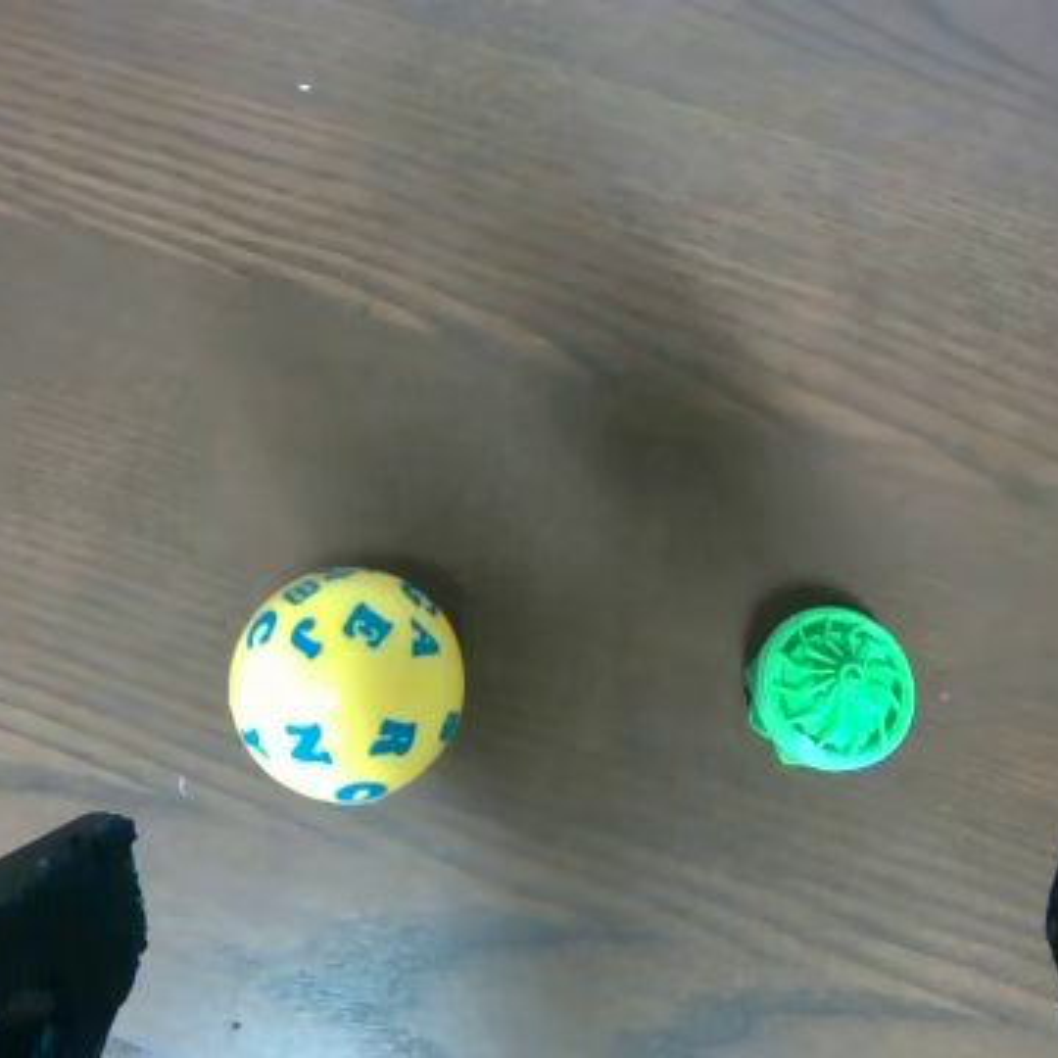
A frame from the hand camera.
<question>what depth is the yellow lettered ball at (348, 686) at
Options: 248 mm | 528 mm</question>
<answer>248 mm</answer>
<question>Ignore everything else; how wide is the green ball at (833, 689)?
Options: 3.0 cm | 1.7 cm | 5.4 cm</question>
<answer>5.4 cm</answer>
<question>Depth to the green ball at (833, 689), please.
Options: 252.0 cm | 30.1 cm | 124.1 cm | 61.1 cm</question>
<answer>30.1 cm</answer>
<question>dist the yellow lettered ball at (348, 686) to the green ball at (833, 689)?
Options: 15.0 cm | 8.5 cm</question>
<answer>15.0 cm</answer>
